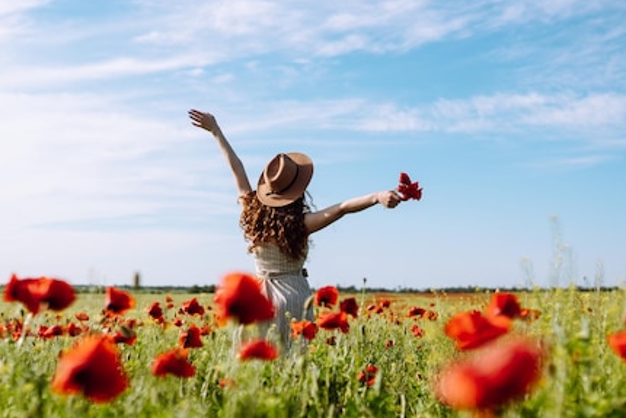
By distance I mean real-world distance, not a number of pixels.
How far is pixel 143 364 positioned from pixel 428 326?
3261 millimetres

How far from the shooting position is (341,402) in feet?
14.0

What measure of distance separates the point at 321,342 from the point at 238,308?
2.83m

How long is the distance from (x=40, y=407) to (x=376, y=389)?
4.38 ft

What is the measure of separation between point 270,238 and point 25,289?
126 inches

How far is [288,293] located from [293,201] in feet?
2.52

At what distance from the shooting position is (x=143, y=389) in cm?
345

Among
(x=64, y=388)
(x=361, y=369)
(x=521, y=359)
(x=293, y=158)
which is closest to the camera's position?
(x=521, y=359)

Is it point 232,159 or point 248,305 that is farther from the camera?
point 232,159

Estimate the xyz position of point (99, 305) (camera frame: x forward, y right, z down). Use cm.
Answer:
(394, -116, 52)

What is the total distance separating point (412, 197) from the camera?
16.6 feet

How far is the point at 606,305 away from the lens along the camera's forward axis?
20.9 ft

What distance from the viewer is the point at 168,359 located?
3030 millimetres

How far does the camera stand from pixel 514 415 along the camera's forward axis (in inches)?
106

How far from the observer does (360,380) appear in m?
4.03

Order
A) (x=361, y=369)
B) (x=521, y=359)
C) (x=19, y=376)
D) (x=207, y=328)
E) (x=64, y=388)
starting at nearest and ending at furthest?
(x=521, y=359) < (x=64, y=388) < (x=19, y=376) < (x=361, y=369) < (x=207, y=328)

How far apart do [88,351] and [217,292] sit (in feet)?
2.05

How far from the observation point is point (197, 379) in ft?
16.5

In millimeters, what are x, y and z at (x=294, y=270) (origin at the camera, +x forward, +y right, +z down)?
(6035, -151, 504)

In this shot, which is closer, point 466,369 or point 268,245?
point 466,369

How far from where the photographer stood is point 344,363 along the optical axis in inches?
174

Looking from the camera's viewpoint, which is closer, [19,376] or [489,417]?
[489,417]

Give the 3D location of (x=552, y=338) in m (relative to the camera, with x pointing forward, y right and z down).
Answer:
(3.72, 1.20, 0.65)
